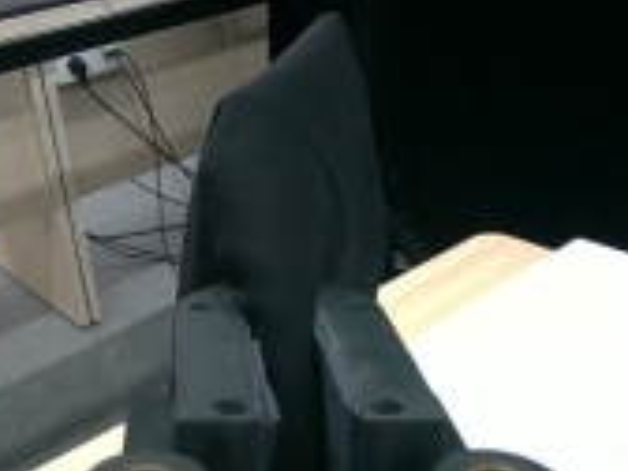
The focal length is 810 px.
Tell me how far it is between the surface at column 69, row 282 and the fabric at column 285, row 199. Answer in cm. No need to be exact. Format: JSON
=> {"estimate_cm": 184}
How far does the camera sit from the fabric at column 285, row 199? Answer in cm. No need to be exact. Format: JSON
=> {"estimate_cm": 13}
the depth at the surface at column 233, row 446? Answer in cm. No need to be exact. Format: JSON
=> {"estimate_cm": 8}
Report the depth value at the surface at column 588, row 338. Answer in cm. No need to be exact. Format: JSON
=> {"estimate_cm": 64}
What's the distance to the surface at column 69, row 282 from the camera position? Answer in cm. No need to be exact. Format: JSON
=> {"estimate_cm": 187}
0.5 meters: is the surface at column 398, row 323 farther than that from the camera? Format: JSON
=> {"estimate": true}
